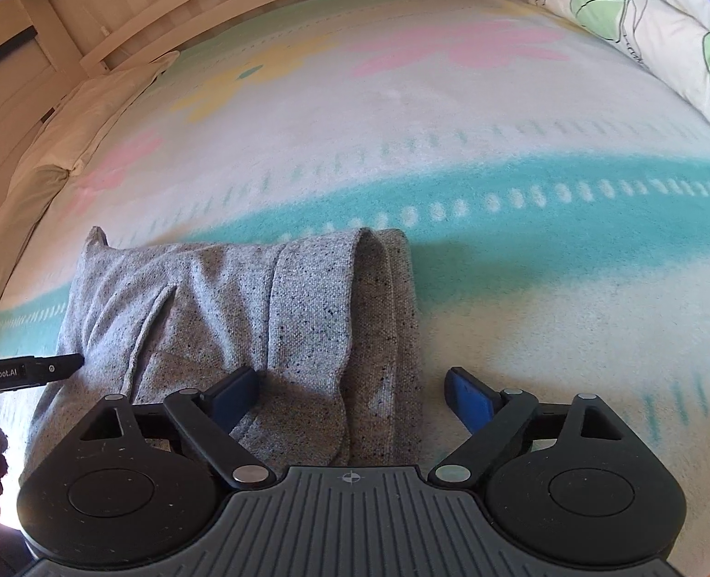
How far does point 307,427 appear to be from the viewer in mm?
125

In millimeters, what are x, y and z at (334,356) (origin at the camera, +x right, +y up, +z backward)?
(-8, -26, -131)

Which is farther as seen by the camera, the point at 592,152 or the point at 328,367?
the point at 592,152

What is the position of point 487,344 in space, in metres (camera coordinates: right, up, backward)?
(0.063, -0.026, -0.156)

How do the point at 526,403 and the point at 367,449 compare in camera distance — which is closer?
the point at 526,403

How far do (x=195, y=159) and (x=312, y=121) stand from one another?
16.1 cm

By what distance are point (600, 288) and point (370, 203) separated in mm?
157

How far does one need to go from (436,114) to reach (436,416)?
25.7cm

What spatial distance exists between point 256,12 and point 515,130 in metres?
1.248

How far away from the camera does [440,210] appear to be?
21.4cm

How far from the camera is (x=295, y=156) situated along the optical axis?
301mm

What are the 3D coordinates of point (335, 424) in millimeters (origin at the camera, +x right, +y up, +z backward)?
(-7, -51, -124)

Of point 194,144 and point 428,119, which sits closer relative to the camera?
point 428,119

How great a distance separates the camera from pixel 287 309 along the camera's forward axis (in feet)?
0.467

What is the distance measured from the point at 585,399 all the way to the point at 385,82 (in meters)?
0.378

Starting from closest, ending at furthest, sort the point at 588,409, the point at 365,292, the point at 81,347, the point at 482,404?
the point at 588,409 < the point at 482,404 < the point at 365,292 < the point at 81,347

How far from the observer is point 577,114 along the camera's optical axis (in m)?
0.234

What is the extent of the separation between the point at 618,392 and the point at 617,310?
0.143 feet

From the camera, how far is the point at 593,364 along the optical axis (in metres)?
0.133

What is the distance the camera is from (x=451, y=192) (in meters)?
0.221

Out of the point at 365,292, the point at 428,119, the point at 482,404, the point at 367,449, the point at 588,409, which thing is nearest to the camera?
the point at 588,409

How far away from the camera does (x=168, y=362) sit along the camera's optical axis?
6.04 inches

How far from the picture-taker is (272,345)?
13.9 cm
